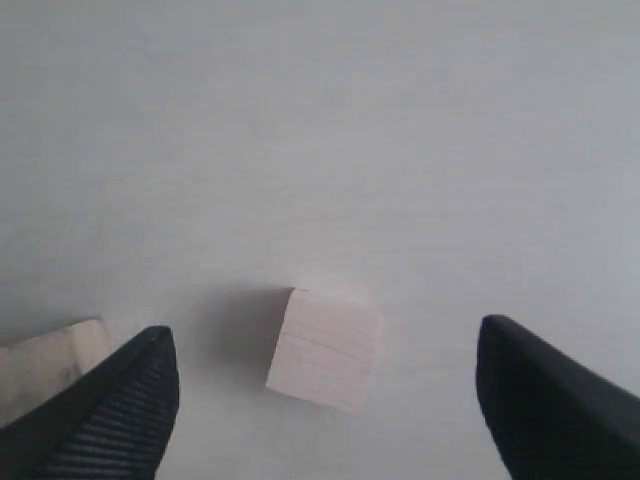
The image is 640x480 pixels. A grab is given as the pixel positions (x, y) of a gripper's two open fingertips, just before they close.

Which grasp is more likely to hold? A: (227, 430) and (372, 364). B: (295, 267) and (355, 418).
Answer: B

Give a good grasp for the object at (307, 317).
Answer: [[262, 322], [392, 360]]

